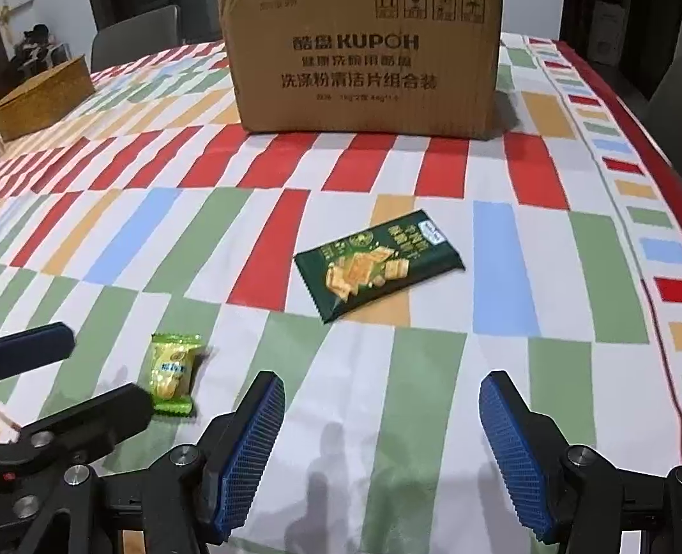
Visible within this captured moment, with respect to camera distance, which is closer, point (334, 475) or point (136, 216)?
point (334, 475)

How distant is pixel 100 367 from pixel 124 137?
345mm

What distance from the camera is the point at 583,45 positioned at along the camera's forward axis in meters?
2.50

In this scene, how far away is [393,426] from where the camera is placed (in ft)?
0.54

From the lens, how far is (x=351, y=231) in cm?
25.3

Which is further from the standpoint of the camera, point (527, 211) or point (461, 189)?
point (461, 189)

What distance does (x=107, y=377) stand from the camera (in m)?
0.20

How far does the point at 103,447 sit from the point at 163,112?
1.569 feet

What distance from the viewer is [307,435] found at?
0.17m

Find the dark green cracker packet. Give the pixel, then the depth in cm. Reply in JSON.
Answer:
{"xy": [378, 263], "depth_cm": 21.6}

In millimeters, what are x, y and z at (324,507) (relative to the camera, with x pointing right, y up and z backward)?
(-9, -94, -142)

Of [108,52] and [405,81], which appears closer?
[405,81]

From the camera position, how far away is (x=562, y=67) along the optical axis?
454mm

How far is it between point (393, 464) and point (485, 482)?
0.04 m

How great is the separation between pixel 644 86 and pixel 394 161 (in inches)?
123.84

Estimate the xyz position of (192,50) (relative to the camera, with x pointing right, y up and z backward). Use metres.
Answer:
(-0.332, 0.481, -0.706)

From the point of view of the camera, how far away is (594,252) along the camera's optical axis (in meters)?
0.22

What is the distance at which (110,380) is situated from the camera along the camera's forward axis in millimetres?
196
